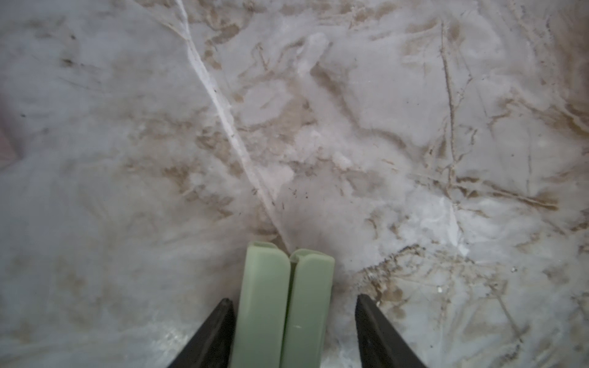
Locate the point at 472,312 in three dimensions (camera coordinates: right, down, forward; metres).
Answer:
(0.104, 0.065, 0.118)

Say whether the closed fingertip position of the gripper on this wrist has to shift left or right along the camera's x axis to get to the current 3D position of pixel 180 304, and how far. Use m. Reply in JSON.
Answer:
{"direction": "left", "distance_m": 0.051}

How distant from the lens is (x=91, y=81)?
0.326 feet

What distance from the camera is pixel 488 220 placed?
0.127m

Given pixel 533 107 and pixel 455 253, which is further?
pixel 533 107

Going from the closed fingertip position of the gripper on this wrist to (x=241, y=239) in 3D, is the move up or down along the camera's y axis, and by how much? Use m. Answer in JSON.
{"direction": "up", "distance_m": 0.028}

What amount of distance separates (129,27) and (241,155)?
8.3cm

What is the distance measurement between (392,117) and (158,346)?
16.4 centimetres

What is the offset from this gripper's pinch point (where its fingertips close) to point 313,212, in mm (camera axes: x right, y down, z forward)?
(12, -40, 14)

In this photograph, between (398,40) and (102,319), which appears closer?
(102,319)

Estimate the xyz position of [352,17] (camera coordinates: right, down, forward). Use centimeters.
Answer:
(3.8, -10.0, 12.7)

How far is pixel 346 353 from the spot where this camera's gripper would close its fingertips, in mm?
39

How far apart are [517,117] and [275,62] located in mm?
166

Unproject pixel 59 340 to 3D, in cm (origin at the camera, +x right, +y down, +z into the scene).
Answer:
(-9.7, 5.8, 8.6)

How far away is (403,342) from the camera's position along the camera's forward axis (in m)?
0.066

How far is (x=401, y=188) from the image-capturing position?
12.0cm

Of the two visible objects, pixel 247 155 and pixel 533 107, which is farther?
pixel 533 107

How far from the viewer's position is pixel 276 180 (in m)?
0.108

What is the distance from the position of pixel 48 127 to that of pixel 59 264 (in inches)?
2.31

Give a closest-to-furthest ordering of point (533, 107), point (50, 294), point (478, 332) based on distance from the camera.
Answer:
point (50, 294) → point (478, 332) → point (533, 107)

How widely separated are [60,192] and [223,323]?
0.091 meters

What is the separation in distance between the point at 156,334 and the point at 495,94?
0.776ft

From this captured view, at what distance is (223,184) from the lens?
0.104 metres

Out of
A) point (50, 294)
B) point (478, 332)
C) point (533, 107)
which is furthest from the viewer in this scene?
point (533, 107)

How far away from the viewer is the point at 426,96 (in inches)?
5.11

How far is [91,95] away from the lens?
0.324ft

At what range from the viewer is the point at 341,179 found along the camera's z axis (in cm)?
11.4
